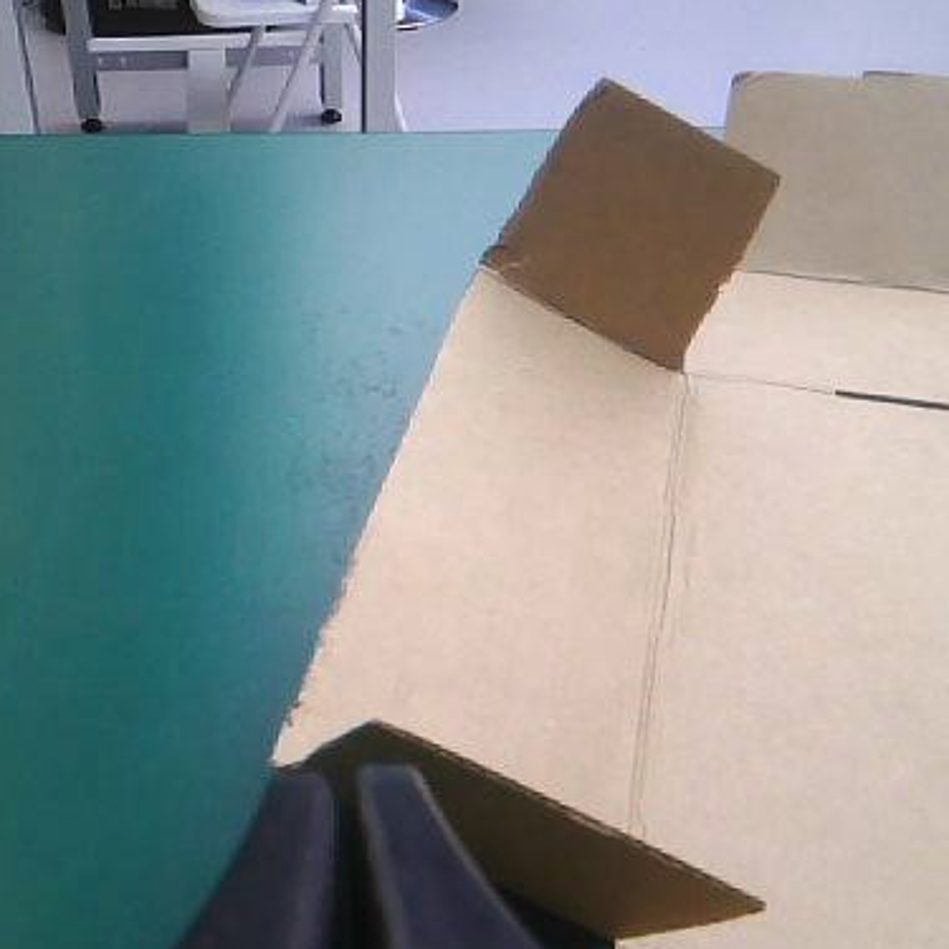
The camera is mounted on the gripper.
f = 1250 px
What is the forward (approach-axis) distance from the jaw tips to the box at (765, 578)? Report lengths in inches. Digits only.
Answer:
11.6
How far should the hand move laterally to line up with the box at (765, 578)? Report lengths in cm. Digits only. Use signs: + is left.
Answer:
-14.9
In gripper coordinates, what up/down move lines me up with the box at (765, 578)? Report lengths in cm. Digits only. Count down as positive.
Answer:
9.4
